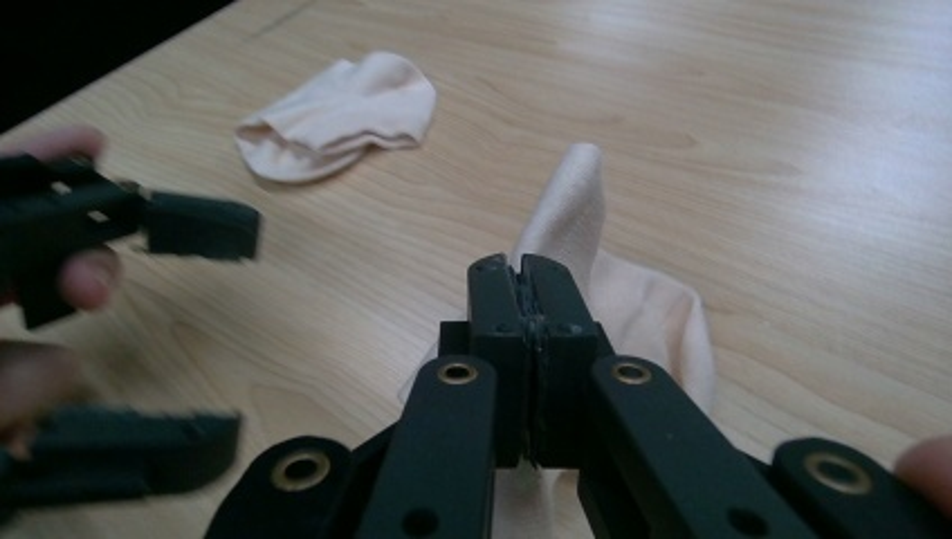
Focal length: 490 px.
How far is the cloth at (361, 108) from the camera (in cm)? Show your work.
Actual size ≈ 12.2 cm
Endpoints: (241, 150), (430, 85)
Size in the image = √((430 - 241)² + (150 - 85)²) = 200 px
Depth = focal length · actual size / size in the image = 490 · 12.2 / 200 = 29.9 cm
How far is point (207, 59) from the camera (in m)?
0.378
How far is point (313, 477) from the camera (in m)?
0.056
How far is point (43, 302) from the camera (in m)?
0.159
